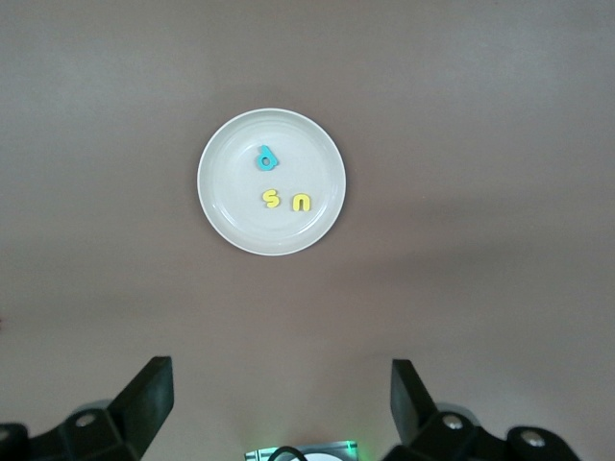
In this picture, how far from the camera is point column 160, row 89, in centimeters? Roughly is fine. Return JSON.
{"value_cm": 48}
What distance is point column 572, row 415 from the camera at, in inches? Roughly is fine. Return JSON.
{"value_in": 25}
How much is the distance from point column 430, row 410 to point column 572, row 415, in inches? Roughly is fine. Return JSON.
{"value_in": 29}
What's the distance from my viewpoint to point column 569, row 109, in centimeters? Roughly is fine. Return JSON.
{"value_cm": 52}
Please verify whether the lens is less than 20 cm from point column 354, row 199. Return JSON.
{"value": false}
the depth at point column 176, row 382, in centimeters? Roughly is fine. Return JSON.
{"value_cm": 59}
